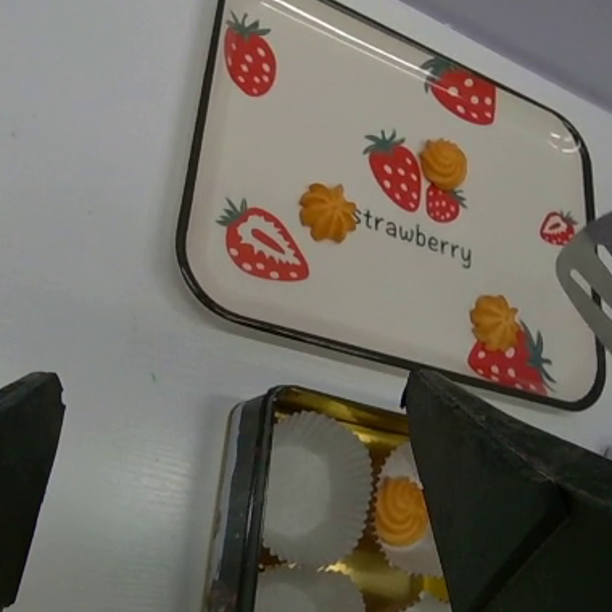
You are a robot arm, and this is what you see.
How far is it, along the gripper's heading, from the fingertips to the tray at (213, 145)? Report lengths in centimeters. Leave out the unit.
25.2
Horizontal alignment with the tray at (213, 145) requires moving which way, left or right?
left
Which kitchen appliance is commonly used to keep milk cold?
A refrigerator.
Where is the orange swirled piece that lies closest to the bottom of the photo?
It is in a white paper cup inside the gold-lined box.
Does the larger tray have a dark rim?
Yes, it does.
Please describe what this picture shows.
A robot's or hand-held gripper's dark fingers are above a white surface that holds a decorated tray with small orange swirled pieces and a gold-lined container with pleated paper cups.
